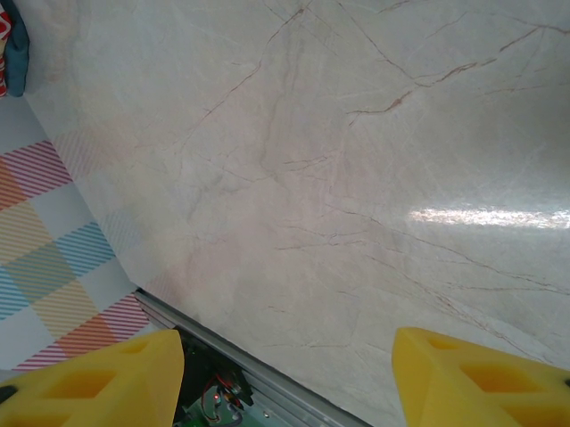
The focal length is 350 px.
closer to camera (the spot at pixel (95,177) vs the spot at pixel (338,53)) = The spot at pixel (338,53).
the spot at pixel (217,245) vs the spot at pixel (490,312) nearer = The spot at pixel (490,312).
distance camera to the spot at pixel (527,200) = 0.115 m.
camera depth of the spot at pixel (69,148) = 0.527 m.
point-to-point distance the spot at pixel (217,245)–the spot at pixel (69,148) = 0.370 m.
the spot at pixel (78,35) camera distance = 0.302 m.
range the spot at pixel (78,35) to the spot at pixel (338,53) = 0.277 m.
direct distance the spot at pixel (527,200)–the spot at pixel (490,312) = 0.055 m.
